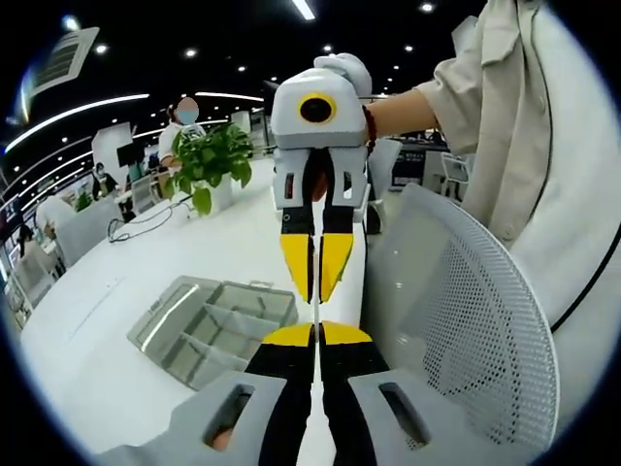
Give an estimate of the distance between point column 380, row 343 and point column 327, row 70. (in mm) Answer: That's roughly 289 mm.
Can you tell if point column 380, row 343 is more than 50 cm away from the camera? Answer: No.
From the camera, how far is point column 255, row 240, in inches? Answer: 18.4 in, roughly.
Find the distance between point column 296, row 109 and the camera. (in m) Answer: That's 0.129 m.
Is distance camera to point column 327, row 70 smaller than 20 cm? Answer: Yes.
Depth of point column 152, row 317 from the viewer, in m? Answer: Looks like 0.221 m.
